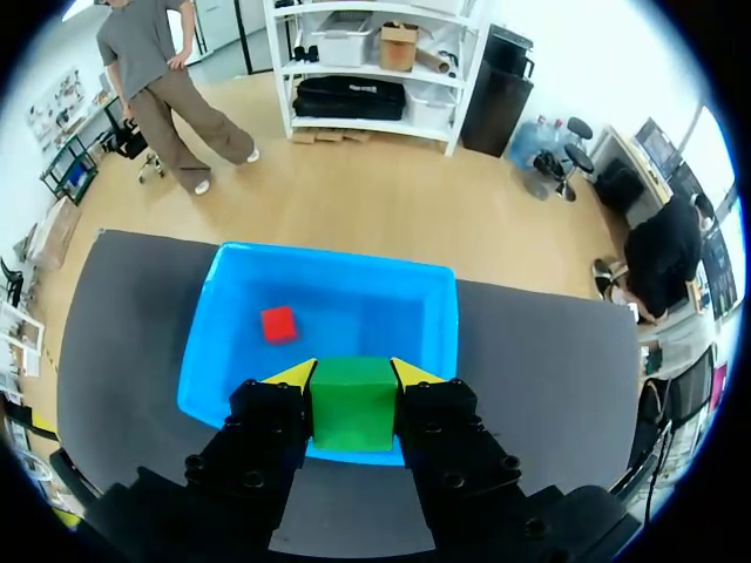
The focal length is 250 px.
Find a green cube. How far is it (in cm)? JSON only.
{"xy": [350, 402], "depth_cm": 8.5}
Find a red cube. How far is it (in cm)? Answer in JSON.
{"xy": [278, 325], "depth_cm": 22.4}
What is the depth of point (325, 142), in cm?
147.9
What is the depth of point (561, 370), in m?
0.233
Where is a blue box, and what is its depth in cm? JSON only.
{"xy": [236, 305], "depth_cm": 24.5}
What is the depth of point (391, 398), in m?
0.086
